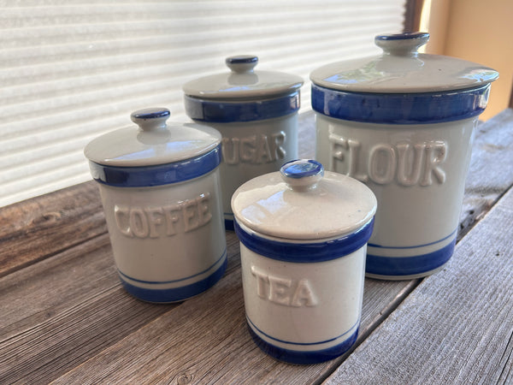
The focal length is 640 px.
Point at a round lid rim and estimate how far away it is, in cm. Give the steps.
Position in the image: (400, 88)
Edge pixels: (309, 76), (498, 76)
Apparent size = 498 - 309 = 189 px
Actual size ≈ 16.4 cm
Depth = focal length × actual size / apparent size = 640 × 16.4 / 189 = 55.5 cm
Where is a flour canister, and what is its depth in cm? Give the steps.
Position in the image: (403, 145)
Edge pixels: (391, 36), (416, 275)
Apparent size = √((416 - 391)² + (275 - 36)²) = 240 px
Actual size ≈ 21.9 cm
Depth = focal length × actual size / apparent size = 640 × 21.9 / 240 = 58.4 cm
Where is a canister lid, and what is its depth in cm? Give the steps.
Position in the image: (403, 70)
Edge pixels: (310, 74), (497, 72)
Apparent size = √((497 - 310)² + (74 - 72)²) = 187 px
Actual size ≈ 16.7 cm
Depth = focal length × actual size / apparent size = 640 × 16.7 / 187 = 57.2 cm
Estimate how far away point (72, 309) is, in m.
0.613
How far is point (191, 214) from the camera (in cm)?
58.7
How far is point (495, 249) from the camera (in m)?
0.673
